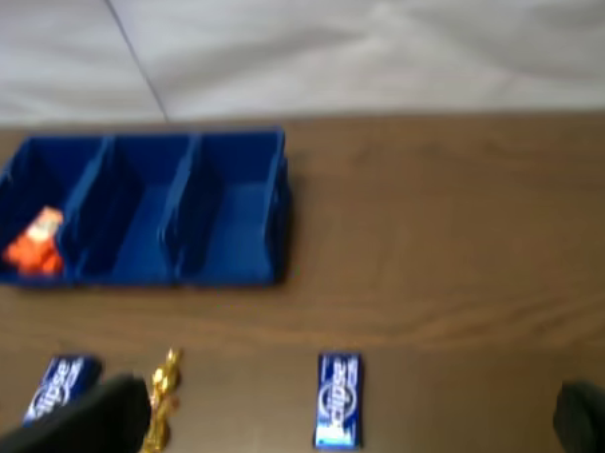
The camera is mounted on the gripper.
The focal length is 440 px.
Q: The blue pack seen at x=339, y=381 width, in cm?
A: ~3.5 centimeters
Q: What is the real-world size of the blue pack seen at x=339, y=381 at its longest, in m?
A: ~0.076 meters
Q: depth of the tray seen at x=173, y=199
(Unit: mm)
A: ~420 millimeters
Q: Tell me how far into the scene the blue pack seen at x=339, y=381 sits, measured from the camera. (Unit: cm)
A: ~36.6 centimeters
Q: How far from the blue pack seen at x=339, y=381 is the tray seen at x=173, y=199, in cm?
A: ~23.2 centimeters
